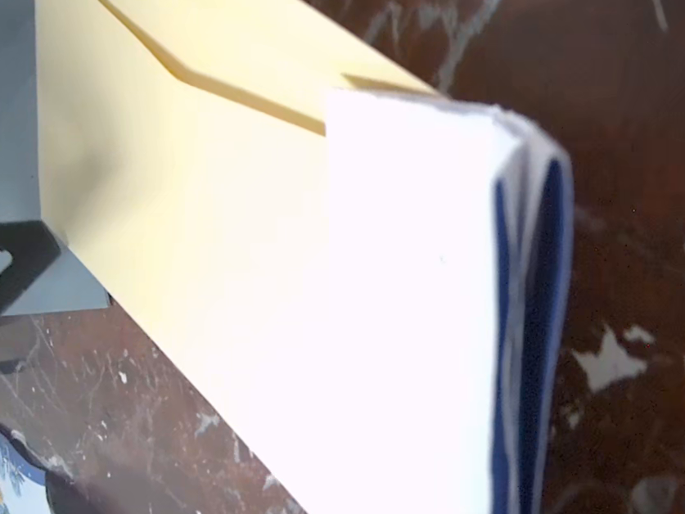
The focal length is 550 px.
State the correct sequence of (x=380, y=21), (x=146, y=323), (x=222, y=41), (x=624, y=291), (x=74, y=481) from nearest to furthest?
(x=624, y=291), (x=380, y=21), (x=222, y=41), (x=146, y=323), (x=74, y=481)

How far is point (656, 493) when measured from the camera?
3.21 inches

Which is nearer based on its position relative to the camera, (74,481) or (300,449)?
(300,449)

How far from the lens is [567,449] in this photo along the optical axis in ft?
0.310

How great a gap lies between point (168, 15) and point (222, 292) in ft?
0.240

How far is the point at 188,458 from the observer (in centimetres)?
22.5

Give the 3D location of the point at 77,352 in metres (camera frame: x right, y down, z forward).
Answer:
(-0.115, 0.041, 0.297)

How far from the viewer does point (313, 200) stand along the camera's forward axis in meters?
0.134

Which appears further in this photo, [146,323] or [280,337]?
[146,323]

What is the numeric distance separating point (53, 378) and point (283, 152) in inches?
9.63

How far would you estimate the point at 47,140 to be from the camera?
0.864 feet

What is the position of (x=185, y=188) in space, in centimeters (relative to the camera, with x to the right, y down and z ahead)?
(-4.3, -1.9, 18.2)

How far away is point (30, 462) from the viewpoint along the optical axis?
1.313 ft

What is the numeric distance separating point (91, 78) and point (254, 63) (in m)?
0.098

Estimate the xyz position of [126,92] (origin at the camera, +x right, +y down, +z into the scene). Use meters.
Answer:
(-0.064, -0.049, 0.201)

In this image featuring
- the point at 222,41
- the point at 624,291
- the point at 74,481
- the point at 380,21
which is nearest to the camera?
the point at 624,291

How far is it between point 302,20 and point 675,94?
0.082m

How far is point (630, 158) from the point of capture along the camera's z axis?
0.254ft

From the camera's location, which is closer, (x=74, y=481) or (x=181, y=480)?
(x=181, y=480)

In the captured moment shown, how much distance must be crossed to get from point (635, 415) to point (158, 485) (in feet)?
0.703

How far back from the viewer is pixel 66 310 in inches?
11.39

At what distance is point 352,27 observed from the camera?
0.121m
